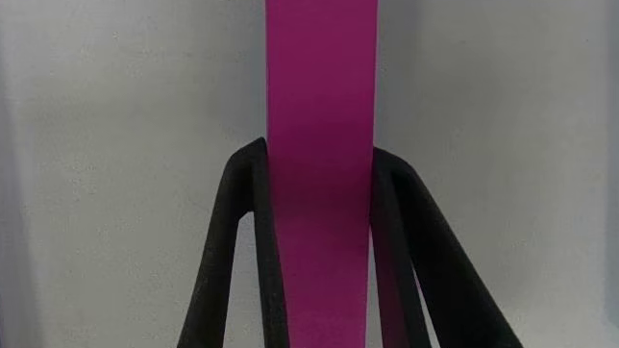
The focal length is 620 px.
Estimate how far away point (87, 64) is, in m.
0.128
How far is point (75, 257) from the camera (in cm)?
13.5
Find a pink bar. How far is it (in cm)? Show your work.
Position in the image: (320, 67)
Edge pixels: (268, 150), (372, 150)
Apparent size = 372 - 268 = 104 px
Physical size: about 1.8 cm
Depth = focal length * physical size / apparent size = 620 * 1.8 / 104 = 10.7 cm
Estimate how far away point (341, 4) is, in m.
0.103
